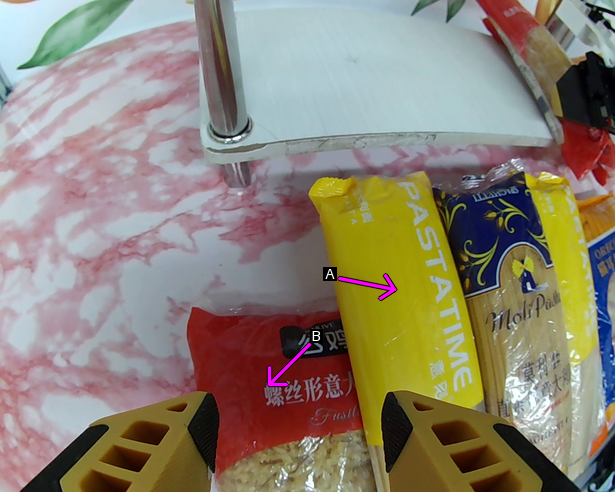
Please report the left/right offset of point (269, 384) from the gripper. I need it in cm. left by 0.8 cm
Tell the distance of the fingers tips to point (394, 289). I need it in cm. about 9.4 cm
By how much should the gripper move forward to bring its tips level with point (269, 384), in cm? about 5.3 cm
